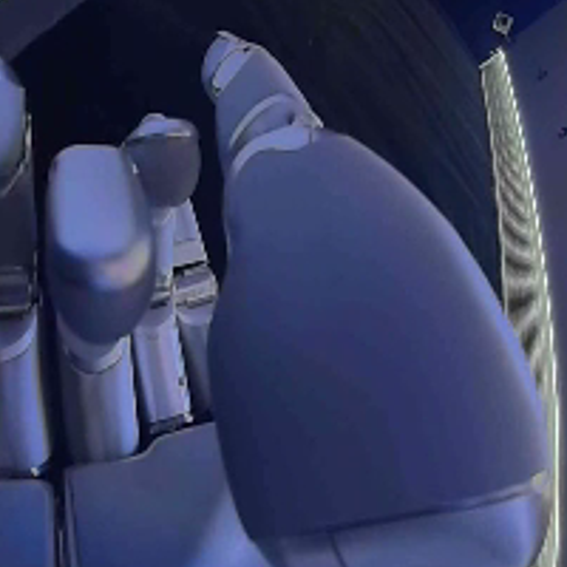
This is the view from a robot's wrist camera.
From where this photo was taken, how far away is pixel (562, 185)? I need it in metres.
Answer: 1.56
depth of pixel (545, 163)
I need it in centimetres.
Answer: 169
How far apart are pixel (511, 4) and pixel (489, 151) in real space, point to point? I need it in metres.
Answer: 0.95
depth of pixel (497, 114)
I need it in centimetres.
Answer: 207
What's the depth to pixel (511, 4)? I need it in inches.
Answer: 81
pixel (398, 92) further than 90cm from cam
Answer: Yes
